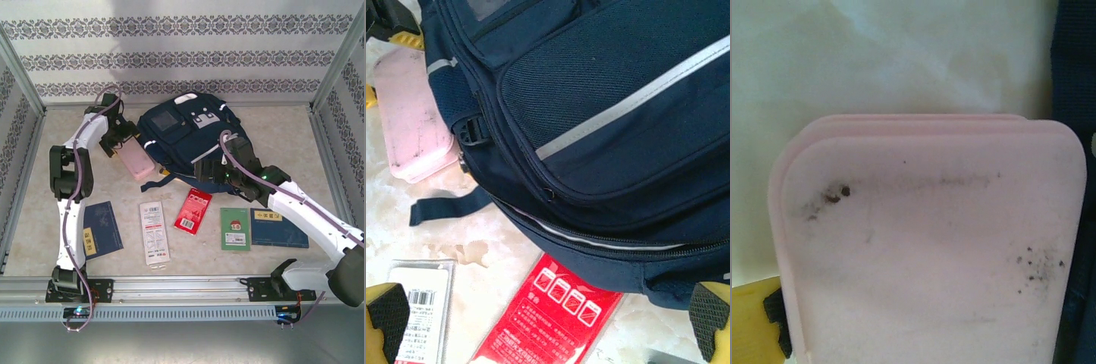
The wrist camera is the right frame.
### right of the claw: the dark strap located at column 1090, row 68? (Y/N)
Y

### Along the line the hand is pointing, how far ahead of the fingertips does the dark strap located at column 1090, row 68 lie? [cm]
approximately 3.8 centimetres

